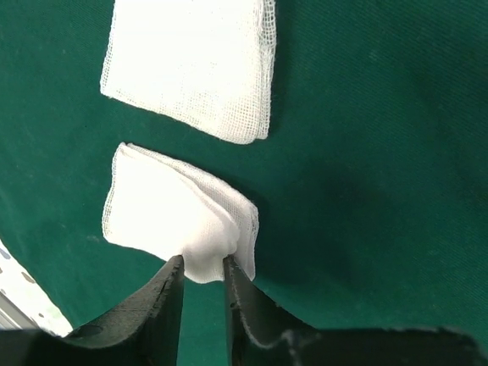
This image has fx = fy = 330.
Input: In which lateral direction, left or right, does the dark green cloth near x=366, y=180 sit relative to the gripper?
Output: Looks like right.
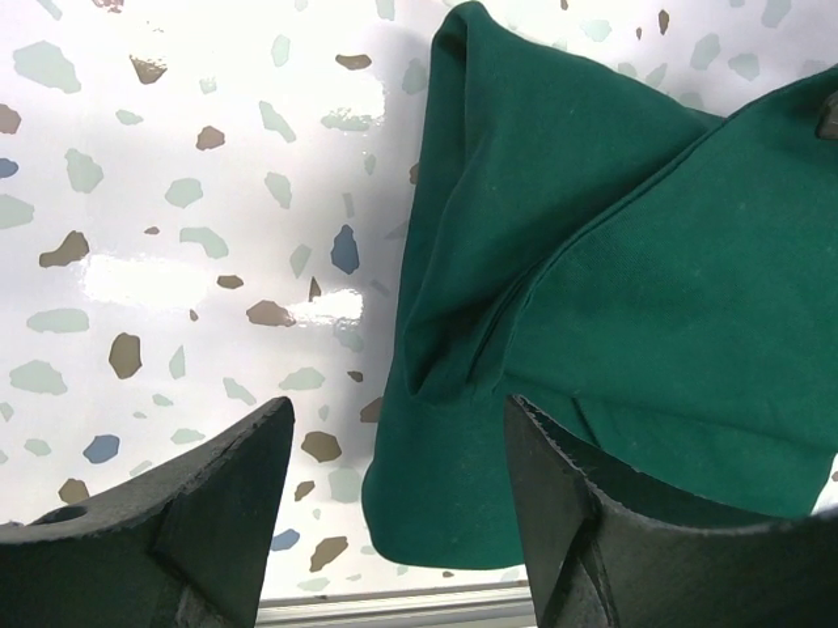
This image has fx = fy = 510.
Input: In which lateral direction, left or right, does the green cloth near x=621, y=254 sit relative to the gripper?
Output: Looks like right.
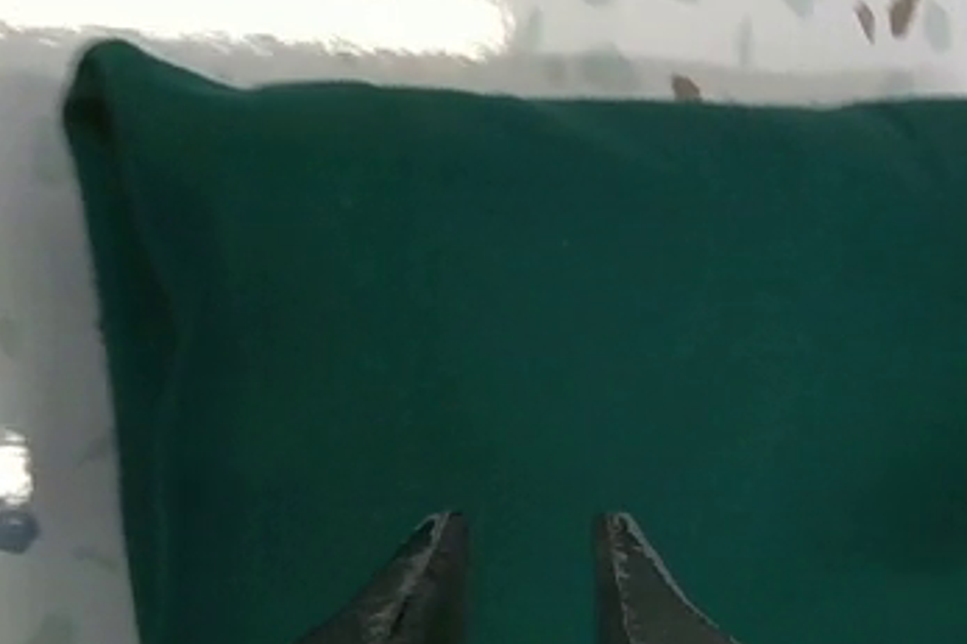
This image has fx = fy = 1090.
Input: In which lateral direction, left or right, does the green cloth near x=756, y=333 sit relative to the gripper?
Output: Looks like right.
